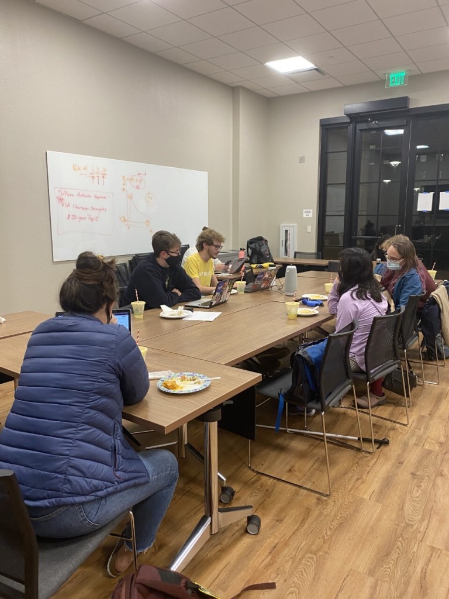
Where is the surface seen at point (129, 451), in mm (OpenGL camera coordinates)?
(-321, -515, -1494)

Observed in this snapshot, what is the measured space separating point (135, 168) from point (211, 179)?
158 centimetres

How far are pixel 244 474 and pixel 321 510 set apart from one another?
464mm

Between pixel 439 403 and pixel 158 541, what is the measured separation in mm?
2381

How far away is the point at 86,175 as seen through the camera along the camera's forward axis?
4.71m

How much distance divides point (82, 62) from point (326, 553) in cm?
481

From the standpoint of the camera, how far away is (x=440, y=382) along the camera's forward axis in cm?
375

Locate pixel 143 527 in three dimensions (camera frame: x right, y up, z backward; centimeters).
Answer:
(-30, -85, -164)

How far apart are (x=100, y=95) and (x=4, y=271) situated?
2.16m

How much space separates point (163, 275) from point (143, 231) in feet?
7.08

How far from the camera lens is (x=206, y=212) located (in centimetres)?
650

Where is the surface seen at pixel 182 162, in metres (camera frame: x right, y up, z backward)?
(-0.57, 1.85, -5.98)

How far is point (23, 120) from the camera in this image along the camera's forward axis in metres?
4.10

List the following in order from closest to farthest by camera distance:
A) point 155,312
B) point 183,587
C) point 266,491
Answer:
point 183,587
point 266,491
point 155,312

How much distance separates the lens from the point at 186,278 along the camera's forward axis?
3625mm

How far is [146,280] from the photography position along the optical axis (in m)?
3.30

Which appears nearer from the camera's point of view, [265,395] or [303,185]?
[265,395]

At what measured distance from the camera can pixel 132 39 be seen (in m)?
4.90

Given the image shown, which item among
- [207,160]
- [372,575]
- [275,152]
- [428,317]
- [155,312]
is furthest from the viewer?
[275,152]

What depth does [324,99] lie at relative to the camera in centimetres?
700

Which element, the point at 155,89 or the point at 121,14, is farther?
the point at 155,89

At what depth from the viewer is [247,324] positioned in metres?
2.78

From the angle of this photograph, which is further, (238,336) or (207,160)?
(207,160)
